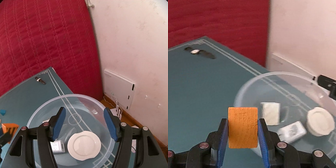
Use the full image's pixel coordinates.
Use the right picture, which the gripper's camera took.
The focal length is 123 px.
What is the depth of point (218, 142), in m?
0.081
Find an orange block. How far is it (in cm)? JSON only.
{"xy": [243, 127], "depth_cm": 11.5}
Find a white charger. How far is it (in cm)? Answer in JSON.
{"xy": [292, 131], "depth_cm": 18.2}
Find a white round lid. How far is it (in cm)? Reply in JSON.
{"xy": [320, 124], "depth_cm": 19.3}
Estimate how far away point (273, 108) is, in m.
0.217
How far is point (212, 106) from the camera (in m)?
0.250
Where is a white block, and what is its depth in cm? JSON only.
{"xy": [270, 116], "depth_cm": 21.4}
